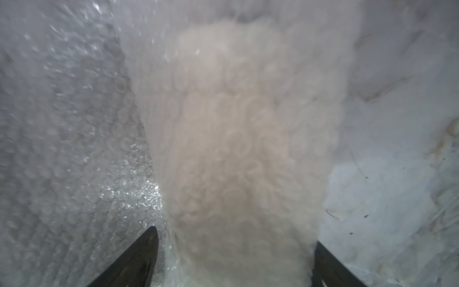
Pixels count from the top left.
lateral correction for the bubble wrap at (80, 198) - Left.
the bubble wrap at (80, 198) distance along gripper axis - 31 mm.
